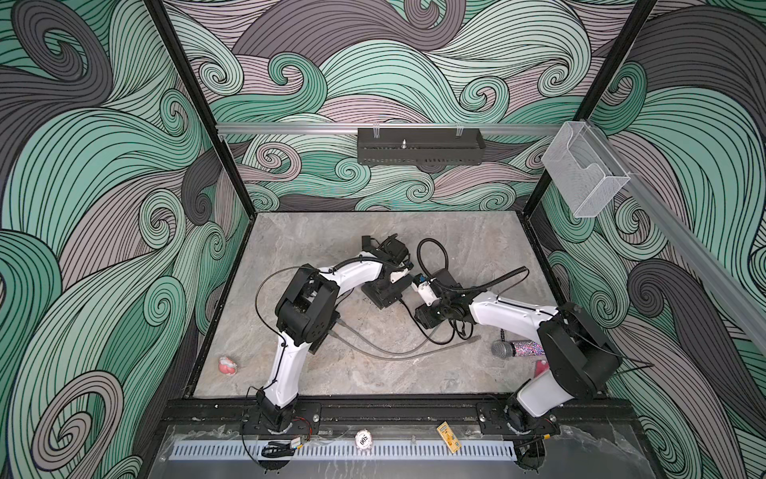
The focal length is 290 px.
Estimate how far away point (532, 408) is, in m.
0.616
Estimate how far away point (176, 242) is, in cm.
82.4
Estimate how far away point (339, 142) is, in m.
1.044
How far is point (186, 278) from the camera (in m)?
0.864
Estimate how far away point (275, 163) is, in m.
1.114
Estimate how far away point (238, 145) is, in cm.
104.6
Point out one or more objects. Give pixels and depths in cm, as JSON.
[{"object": "upper grey ethernet cable", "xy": [367, 340], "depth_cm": 88.6}, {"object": "red yellow wire bundle", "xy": [310, 432], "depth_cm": 71.9}, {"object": "white slotted cable duct", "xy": [370, 450], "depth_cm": 70.6}, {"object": "yellow tag", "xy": [454, 444], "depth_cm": 70.1}]
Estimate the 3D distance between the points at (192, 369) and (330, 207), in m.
0.740
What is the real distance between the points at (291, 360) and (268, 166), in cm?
79.0
